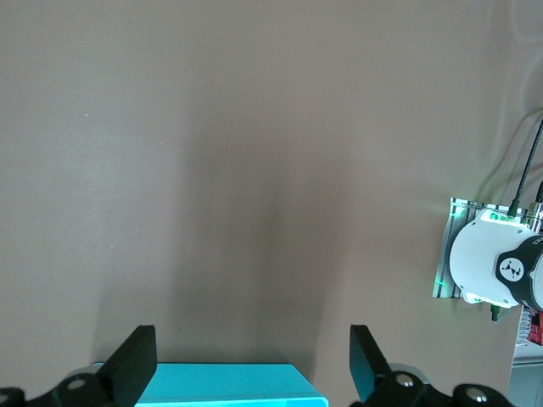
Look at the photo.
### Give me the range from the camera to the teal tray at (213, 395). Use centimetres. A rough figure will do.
It's roughly 41 centimetres from the lens.

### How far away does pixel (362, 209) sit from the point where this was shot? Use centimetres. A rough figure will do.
Pixel (362, 209) sits about 55 centimetres away.

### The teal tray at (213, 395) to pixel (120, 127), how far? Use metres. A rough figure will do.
That's roughly 0.36 metres.

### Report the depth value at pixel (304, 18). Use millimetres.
Approximately 483 millimetres.

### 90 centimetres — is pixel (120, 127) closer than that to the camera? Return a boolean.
true

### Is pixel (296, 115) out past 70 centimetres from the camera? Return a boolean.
false

